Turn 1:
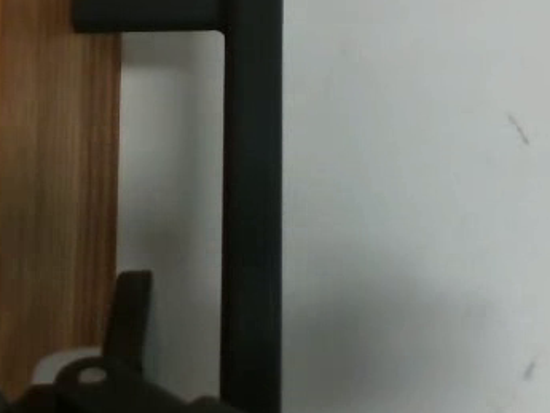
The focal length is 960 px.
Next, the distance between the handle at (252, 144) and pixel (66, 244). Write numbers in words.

five centimetres

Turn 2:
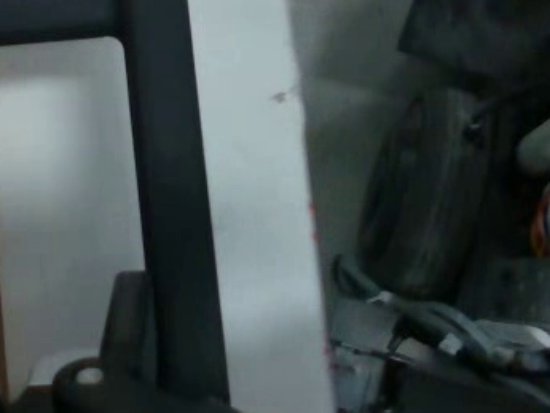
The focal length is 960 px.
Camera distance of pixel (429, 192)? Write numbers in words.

sixty-seven centimetres

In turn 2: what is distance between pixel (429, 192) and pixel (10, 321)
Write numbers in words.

forty-six centimetres

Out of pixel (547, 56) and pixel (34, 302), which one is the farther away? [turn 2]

pixel (547, 56)

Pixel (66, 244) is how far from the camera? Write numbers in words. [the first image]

twenty-four centimetres

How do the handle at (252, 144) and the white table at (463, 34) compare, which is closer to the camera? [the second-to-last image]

the handle

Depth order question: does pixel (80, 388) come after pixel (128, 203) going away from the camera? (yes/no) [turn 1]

no

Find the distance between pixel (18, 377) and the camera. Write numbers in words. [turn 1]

twenty centimetres

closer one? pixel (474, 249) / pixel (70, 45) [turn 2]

pixel (70, 45)

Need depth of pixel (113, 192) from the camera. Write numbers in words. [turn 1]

twenty-nine centimetres

